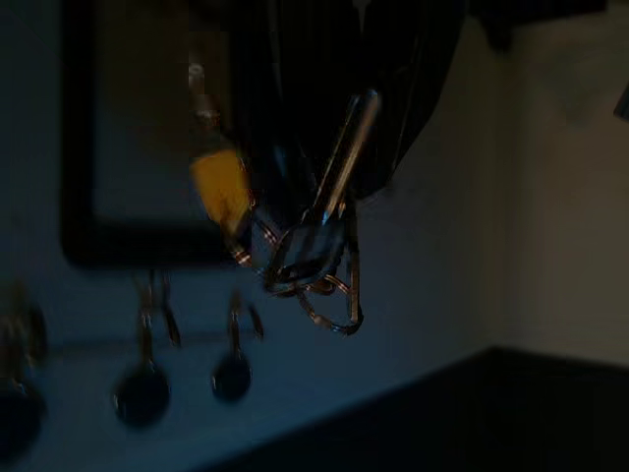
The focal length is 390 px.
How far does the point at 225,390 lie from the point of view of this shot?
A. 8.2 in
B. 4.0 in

A.

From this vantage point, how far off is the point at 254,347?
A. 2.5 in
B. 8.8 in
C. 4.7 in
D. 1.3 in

B.

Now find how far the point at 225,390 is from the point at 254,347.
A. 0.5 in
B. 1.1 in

B.

